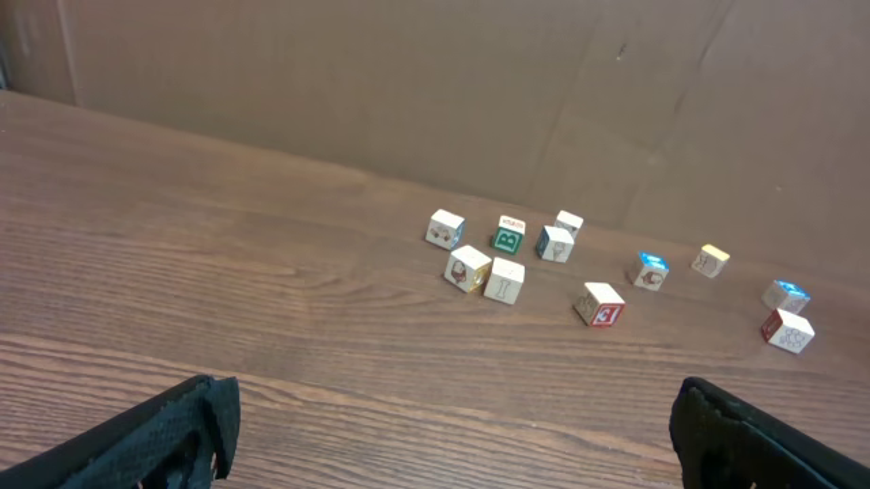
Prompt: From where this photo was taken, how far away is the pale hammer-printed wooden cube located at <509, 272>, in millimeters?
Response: 412 mm

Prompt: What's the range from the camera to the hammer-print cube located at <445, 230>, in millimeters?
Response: 466 mm

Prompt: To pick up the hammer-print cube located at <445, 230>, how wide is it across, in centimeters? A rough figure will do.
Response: 4 cm

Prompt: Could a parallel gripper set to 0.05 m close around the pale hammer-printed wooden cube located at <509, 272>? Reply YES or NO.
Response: YES

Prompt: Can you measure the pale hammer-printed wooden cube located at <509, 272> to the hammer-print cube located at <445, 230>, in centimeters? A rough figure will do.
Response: 9 cm

